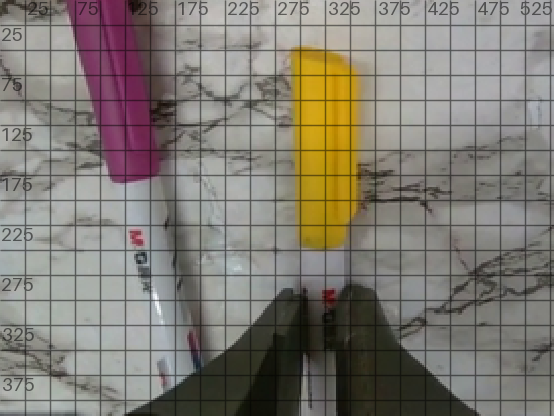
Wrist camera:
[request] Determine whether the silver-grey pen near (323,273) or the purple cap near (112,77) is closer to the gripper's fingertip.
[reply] the silver-grey pen
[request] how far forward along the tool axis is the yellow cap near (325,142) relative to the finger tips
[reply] 15 mm
